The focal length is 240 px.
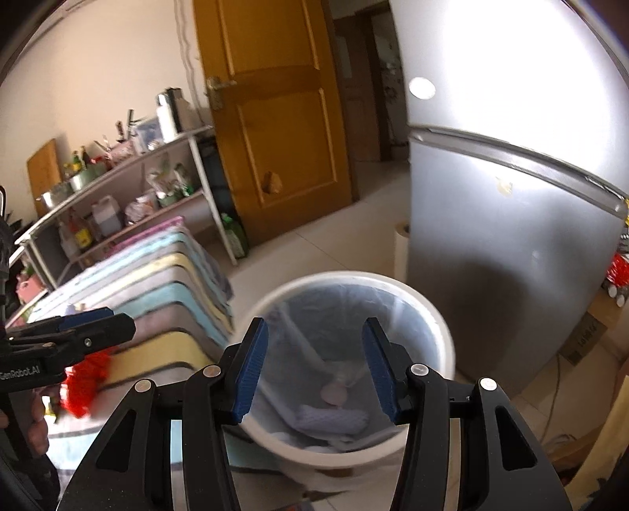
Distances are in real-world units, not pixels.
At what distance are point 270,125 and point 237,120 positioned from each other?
18.4 centimetres

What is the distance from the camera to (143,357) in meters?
0.201

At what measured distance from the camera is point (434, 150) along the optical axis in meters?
0.399

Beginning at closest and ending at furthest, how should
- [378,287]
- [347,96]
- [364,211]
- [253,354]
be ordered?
[253,354], [378,287], [364,211], [347,96]

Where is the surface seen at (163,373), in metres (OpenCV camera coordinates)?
(-0.144, 0.105, 0.184)

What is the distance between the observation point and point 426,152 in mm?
419

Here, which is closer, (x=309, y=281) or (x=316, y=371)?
(x=309, y=281)

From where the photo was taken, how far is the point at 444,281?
0.520 metres

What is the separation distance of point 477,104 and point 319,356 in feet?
1.675

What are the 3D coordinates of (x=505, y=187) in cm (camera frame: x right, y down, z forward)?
(32.4, -13.0, 29.6)

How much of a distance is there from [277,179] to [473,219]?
1.083 m

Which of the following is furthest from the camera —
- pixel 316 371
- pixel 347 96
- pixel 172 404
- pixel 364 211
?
pixel 347 96

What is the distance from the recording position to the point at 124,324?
118 mm

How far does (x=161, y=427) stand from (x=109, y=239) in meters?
1.464

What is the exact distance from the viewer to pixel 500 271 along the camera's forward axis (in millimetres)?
367

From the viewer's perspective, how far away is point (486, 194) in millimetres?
338

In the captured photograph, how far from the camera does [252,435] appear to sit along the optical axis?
16.8 cm

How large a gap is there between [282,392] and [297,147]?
125.0cm

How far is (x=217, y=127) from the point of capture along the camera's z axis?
0.974m

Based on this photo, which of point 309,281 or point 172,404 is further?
point 309,281

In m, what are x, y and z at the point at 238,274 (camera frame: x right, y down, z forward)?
(-0.374, 0.051, 1.185)

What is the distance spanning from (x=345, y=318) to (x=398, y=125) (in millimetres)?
3010

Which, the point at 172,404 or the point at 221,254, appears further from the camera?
the point at 221,254
